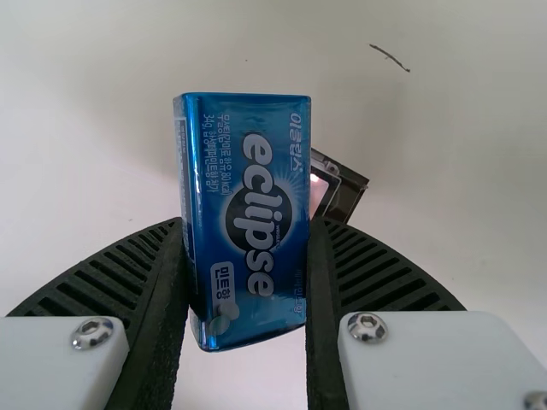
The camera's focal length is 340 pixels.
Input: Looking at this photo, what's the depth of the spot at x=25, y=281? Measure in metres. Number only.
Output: 0.186
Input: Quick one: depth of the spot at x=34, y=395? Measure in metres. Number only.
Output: 0.050
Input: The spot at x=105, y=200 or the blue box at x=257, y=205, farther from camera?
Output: spot at x=105, y=200
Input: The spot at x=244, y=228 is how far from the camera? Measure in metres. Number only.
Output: 0.095
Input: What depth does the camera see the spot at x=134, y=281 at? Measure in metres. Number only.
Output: 0.083
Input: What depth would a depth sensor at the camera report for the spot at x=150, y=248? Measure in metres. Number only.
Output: 0.098
